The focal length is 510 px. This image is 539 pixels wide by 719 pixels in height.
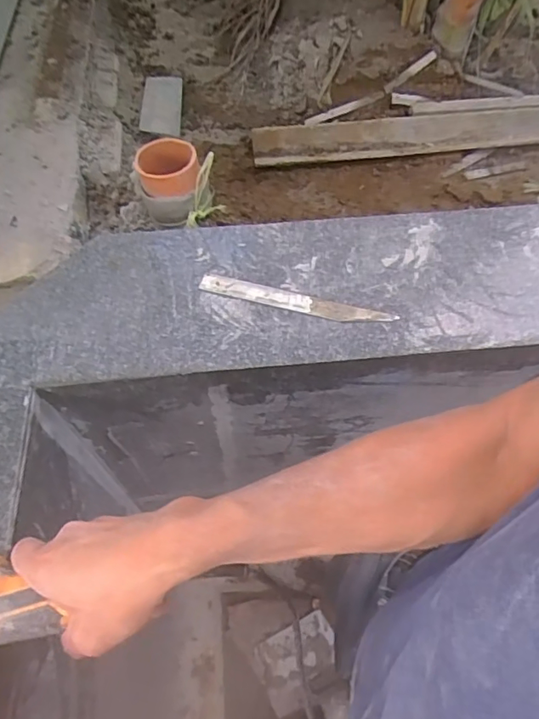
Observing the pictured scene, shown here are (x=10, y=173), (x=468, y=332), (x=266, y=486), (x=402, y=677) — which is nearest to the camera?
(x=402, y=677)

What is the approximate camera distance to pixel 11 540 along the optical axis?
45.8cm

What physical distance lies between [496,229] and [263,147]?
0.417 m

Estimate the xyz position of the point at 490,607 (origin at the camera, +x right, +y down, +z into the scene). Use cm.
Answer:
(7.4, 8.3, 17.1)

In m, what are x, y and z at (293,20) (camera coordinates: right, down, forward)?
(0.048, -0.668, 1.005)

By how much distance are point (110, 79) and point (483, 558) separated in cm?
110.0

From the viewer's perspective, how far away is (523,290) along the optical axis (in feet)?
1.959

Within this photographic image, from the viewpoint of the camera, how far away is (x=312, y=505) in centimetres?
32.0

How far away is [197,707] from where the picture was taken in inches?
48.29

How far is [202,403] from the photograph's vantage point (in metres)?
0.615

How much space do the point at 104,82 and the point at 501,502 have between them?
1021mm

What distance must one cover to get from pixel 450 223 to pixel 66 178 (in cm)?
55.2

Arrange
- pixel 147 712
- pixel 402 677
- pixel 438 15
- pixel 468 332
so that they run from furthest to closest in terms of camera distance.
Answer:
pixel 147 712 → pixel 438 15 → pixel 468 332 → pixel 402 677

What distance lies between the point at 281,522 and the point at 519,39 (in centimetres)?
100.3

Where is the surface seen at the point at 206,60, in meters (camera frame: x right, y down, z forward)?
(-0.135, -0.635, 1.083)

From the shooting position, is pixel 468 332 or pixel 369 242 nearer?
pixel 468 332

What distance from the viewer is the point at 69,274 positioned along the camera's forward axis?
0.618 m

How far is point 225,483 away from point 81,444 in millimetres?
291

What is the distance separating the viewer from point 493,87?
35.37 inches

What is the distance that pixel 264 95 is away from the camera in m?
0.965

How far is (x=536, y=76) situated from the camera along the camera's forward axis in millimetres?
936

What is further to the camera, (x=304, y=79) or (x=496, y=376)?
(x=304, y=79)

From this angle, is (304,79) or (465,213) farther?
(304,79)
